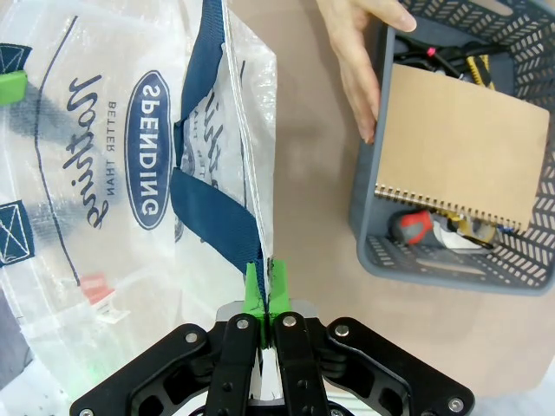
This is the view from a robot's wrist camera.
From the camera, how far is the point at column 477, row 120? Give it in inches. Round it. 12 in
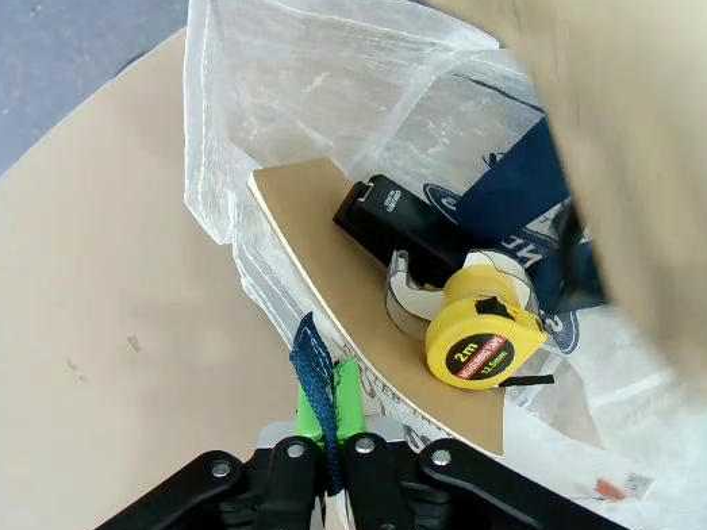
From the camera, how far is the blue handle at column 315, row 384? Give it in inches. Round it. 5 in
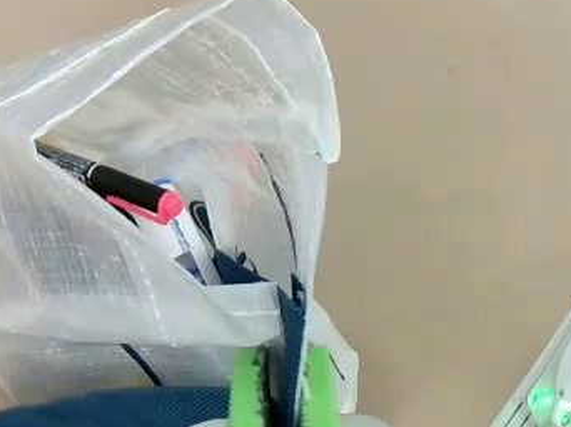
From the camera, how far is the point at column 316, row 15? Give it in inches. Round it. 17 in
